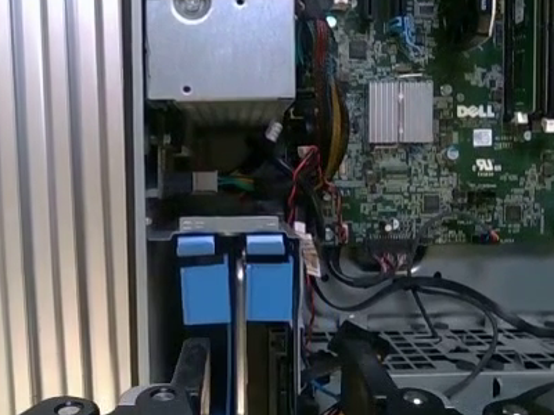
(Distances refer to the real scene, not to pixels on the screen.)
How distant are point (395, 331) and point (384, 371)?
10.86 inches

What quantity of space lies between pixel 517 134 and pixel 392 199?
0.10m

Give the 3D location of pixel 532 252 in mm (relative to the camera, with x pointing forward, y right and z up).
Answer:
(411, 186, -33)

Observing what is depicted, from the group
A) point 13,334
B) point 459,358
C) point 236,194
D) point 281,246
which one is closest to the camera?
point 281,246

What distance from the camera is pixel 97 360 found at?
0.41 m

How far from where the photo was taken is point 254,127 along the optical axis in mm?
373

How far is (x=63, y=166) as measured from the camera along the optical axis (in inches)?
15.57

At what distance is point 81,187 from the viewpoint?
0.40 m

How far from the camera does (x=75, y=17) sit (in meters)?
0.39

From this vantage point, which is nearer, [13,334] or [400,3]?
[400,3]

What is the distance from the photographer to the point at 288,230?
0.26m

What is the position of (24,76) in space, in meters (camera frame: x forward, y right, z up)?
(0.389, -0.186, 0.097)

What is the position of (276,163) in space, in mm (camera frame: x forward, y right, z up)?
(370, -1, 29)

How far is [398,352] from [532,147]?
0.17 meters

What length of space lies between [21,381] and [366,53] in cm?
35.0

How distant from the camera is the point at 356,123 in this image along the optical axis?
0.38m

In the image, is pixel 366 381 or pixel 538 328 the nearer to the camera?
pixel 366 381

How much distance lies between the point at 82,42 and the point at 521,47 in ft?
1.00

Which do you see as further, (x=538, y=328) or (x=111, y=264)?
(x=111, y=264)

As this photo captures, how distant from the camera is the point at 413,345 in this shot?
0.36 meters

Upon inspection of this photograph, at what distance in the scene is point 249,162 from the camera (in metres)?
0.38

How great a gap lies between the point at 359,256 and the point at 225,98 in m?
0.20

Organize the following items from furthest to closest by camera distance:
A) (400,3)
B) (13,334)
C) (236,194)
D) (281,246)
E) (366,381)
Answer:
1. (13,334)
2. (400,3)
3. (236,194)
4. (281,246)
5. (366,381)
